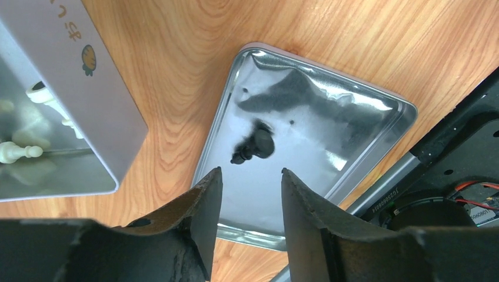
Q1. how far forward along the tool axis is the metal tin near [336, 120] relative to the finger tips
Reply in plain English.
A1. Projected onto the approach axis, the distance from the fingertips to the metal tin near [336, 120] comes to 4.0 centimetres.

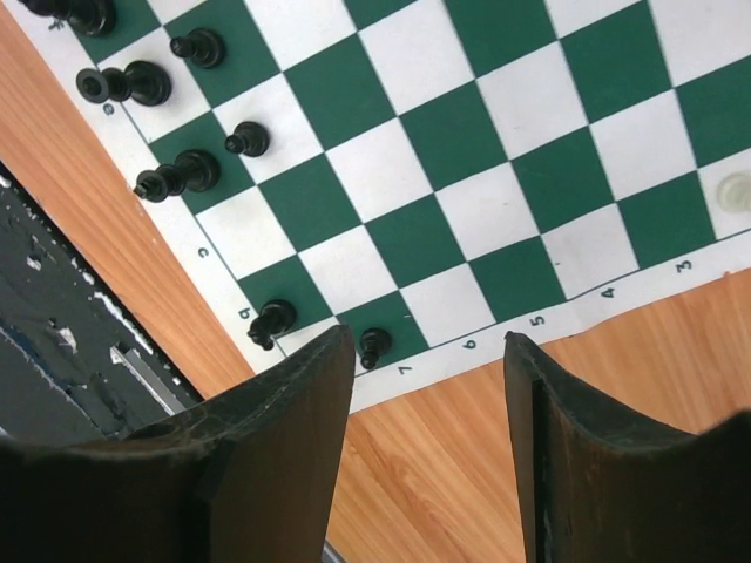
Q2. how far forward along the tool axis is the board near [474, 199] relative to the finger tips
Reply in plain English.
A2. Projected onto the approach axis, the distance from the fingertips to the board near [474, 199] comes to 9.4 centimetres.

